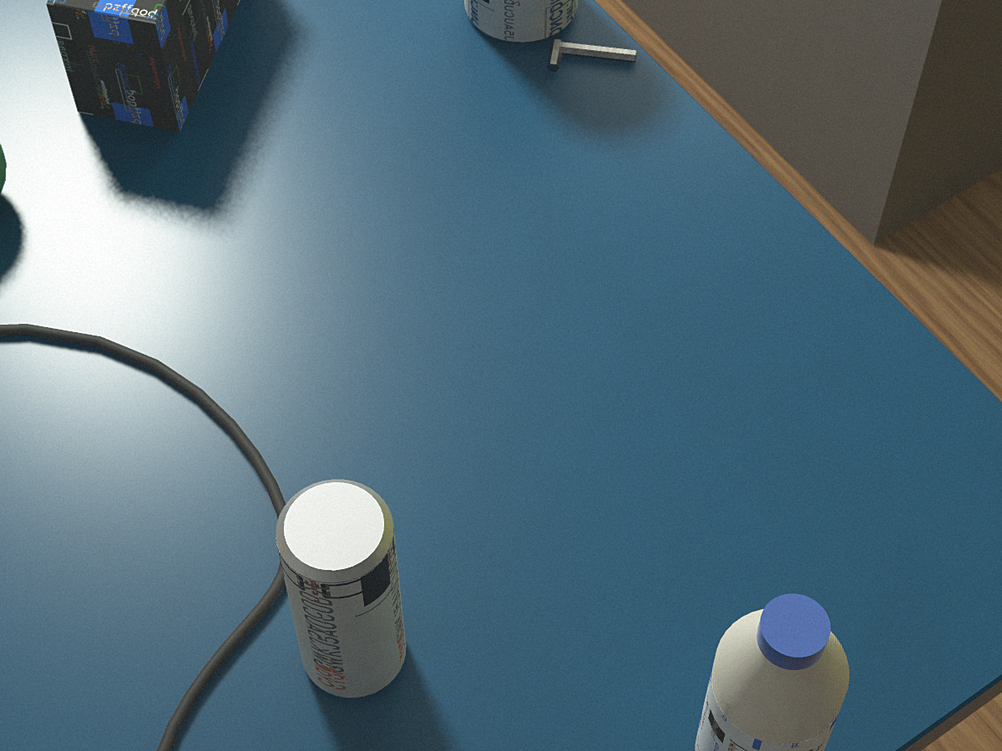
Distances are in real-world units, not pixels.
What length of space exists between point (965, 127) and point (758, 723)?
1.383 metres

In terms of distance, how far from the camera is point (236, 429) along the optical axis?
0.984 metres

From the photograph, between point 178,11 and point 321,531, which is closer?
point 321,531

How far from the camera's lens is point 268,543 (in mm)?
952

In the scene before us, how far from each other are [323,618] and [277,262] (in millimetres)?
296

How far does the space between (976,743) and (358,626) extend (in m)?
1.109

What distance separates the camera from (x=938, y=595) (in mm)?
934

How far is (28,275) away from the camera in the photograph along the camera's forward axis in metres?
1.051

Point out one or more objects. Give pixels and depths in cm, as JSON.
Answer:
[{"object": "bottle", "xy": [775, 681], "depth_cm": 77.6}, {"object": "can", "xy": [343, 586], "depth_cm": 79.8}]

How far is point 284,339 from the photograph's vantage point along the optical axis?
1.025 meters

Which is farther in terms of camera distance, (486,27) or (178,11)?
(486,27)

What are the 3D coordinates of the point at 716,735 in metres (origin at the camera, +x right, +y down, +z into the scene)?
(0.099, 0.167, 0.829)

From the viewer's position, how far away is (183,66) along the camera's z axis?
1094mm

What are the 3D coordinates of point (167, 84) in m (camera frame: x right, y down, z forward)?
(-0.200, -0.175, 1.077)

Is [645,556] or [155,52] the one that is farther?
[155,52]

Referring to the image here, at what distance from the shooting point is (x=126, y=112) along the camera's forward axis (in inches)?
43.63

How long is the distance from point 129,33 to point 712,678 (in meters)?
0.516

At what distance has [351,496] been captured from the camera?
81.3cm
